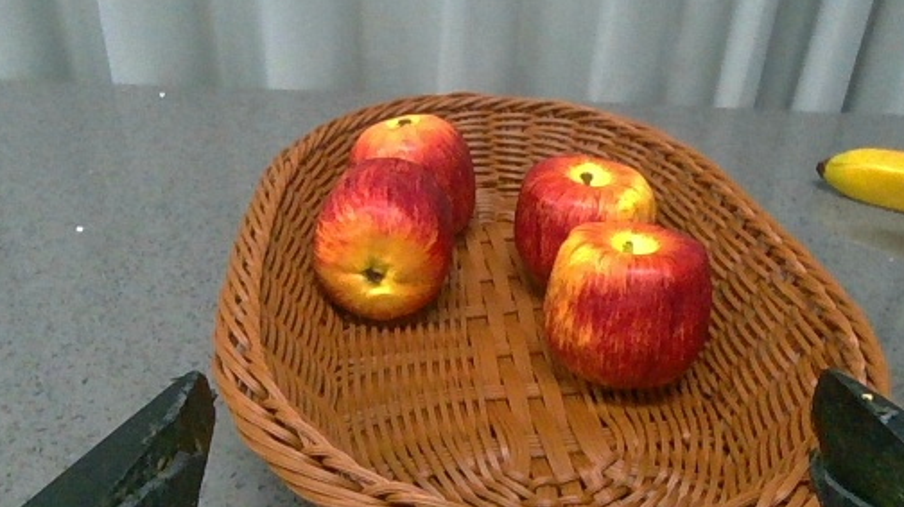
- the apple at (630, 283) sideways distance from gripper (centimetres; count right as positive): 6.4
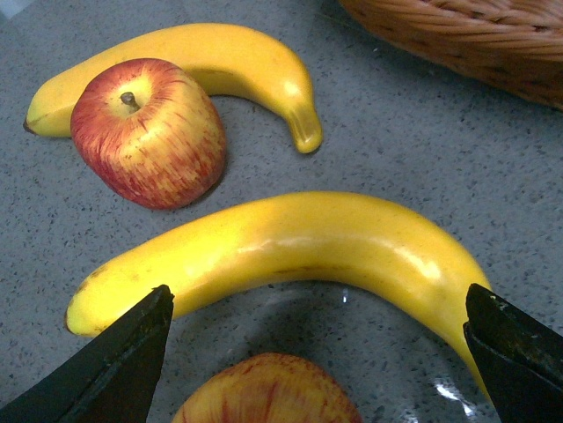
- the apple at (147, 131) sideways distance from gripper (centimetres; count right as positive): -6.6
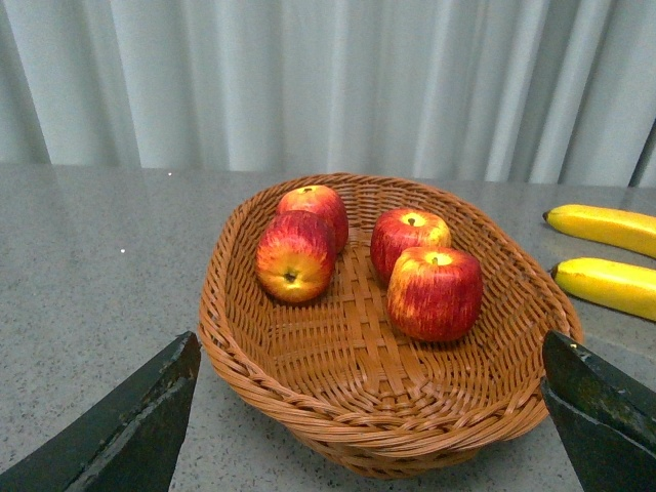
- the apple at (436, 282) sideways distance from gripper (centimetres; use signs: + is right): 6.3
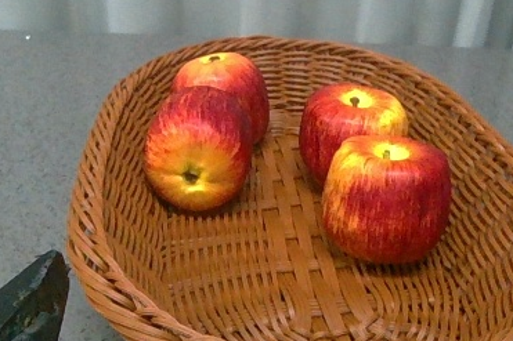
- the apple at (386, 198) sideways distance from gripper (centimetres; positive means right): 6.3
